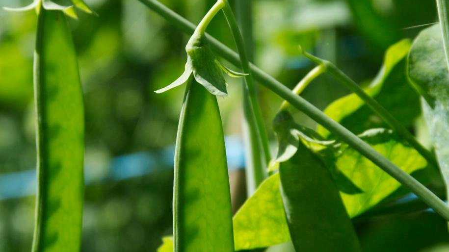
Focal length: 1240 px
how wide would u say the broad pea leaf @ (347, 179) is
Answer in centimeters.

2.1 centimeters.

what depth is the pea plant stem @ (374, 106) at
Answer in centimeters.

26.8 centimeters.

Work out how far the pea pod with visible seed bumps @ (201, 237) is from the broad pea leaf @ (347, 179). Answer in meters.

0.043 meters.

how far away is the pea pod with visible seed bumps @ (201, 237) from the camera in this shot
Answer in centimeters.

25.0 centimeters.

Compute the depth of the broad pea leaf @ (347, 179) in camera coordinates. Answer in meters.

0.274 meters.

